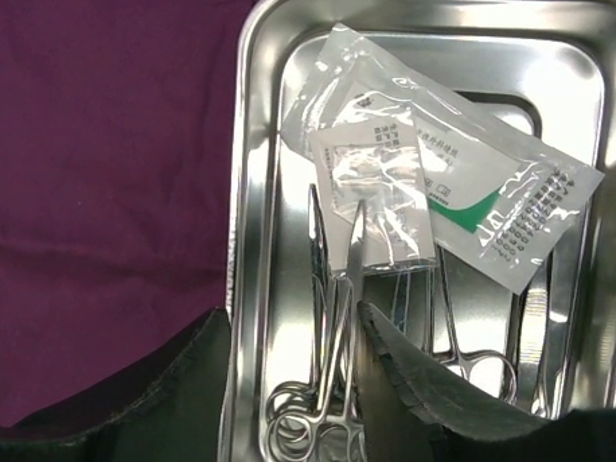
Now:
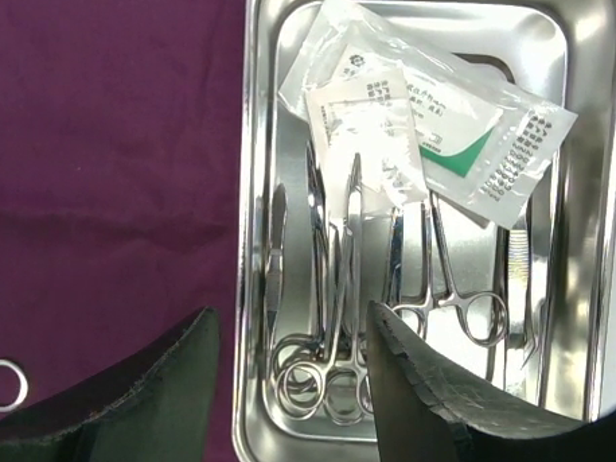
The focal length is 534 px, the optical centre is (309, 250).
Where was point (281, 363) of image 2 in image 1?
[276, 408]
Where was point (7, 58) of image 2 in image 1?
[10, 91]
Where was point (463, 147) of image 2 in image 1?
[474, 201]
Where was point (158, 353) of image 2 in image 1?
on the gripper
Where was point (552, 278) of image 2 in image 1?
[571, 348]
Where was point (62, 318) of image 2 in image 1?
[63, 350]
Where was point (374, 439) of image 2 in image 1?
out of view
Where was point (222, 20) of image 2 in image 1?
[222, 54]
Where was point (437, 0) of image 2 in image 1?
[456, 33]
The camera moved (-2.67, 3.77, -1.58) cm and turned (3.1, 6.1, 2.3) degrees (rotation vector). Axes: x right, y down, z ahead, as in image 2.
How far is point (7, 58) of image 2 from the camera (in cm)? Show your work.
Match in image 1: (10, 91)
Lens distortion: small
Corrected for the turn = (10, 91) rotated by (-3.1, -6.1, -2.3) degrees = (-71, 126)
Disparity in x = -71 - 7 = -78 px
Pixels from centre = -71 - 309 = -380 px
Depth = (focal length * move right - pixels from centre * move ahead) / disparity = (534 * (-2.67) - (-380) * (-1.58)) / (-78) = (-1425.78 - 600.4) / (-78) = -2026.18 / (-78) = 26.0 cm
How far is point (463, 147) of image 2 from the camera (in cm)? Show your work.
Match in image 1: (474, 201)
Lens distortion: small
Corrected for the turn = (474, 201) rotated by (-3.1, -6.1, -2.3) degrees = (412, 226)
Disparity in y = 226 - 147 = 79 px
Pixels from centre = 226 - 250 = -24 px
Depth = (focal length * move down - pixels from centre * move ahead) / disparity = (534 * 3.77 - (-24) * (-1.58)) / 79 = (2013.18 - 37.92) / 79 = 1975.26 / 79 = 25.0 cm
